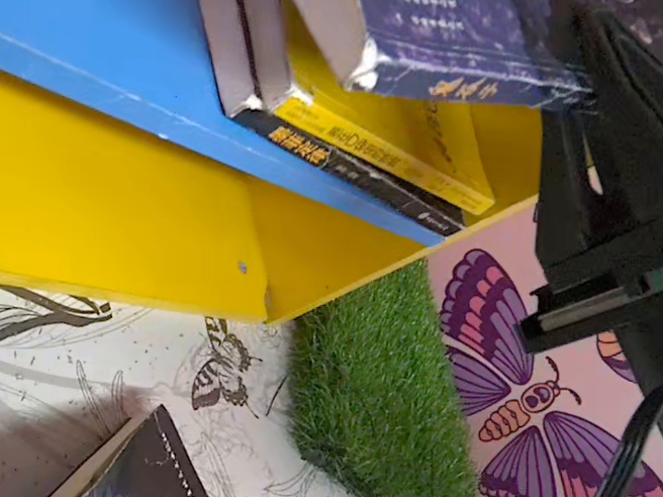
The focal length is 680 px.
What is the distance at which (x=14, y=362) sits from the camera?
31.0 cm

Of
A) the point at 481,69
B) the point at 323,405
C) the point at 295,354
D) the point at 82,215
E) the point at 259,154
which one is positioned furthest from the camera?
the point at 295,354

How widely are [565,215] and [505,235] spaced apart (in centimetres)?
55.2

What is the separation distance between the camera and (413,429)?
0.599m

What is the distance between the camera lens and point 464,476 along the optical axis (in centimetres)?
65.6

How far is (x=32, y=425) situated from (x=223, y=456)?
0.145m

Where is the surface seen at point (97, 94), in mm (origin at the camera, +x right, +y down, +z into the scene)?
(-80, -49, 229)

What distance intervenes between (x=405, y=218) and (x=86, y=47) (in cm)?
23.1

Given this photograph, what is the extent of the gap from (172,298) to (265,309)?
0.102m

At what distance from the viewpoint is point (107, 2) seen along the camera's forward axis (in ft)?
0.799

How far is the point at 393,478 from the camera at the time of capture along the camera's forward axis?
1.748 ft

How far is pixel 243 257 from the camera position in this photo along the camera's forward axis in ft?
1.667

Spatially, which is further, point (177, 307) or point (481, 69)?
point (177, 307)

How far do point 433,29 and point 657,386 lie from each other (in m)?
0.139

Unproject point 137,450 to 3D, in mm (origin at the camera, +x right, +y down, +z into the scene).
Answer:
(-93, 91, 312)

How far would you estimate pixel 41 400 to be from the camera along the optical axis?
0.316 metres

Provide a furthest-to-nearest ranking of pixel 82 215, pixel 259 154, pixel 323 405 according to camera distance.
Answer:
1. pixel 323 405
2. pixel 82 215
3. pixel 259 154

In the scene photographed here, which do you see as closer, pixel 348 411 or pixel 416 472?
pixel 348 411

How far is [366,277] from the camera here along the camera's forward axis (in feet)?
1.609

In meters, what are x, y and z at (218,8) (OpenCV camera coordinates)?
(-0.050, -0.093, 0.298)

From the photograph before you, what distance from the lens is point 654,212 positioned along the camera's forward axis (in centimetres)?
25.6

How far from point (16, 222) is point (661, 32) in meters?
0.291

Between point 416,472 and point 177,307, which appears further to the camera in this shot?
point 416,472
